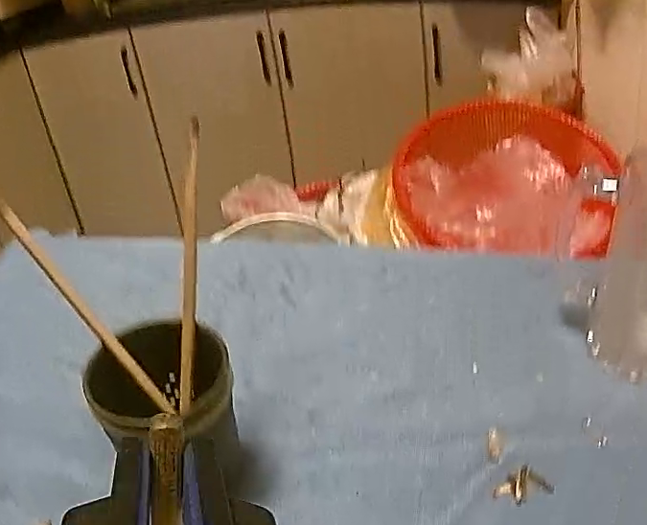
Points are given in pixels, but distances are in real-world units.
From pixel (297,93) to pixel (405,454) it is 121.2 cm.
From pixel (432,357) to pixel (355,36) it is 108.0 cm.
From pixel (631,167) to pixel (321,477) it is 29.6 cm.
